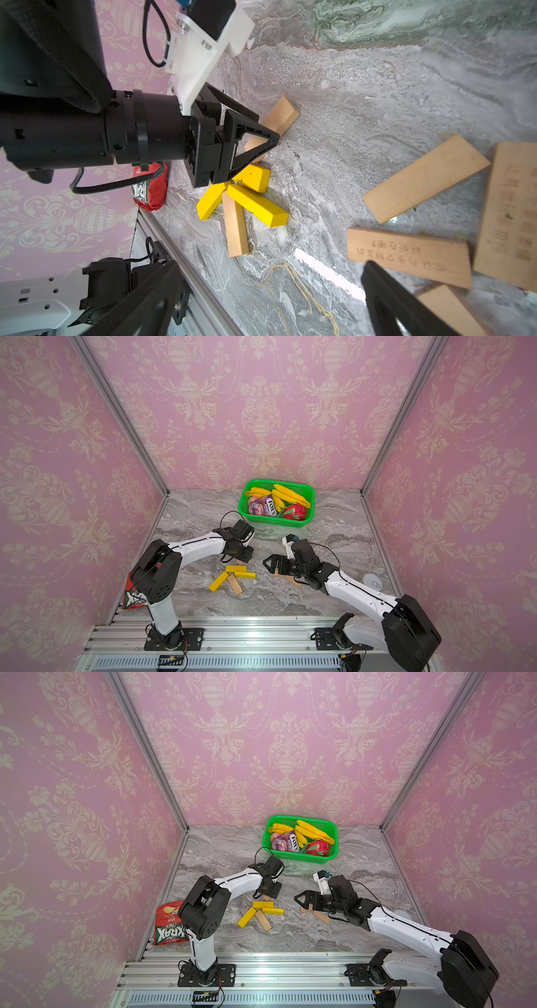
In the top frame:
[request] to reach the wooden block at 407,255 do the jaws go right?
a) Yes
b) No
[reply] a
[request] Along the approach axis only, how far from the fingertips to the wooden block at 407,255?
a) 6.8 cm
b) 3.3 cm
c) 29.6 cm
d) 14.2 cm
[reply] b
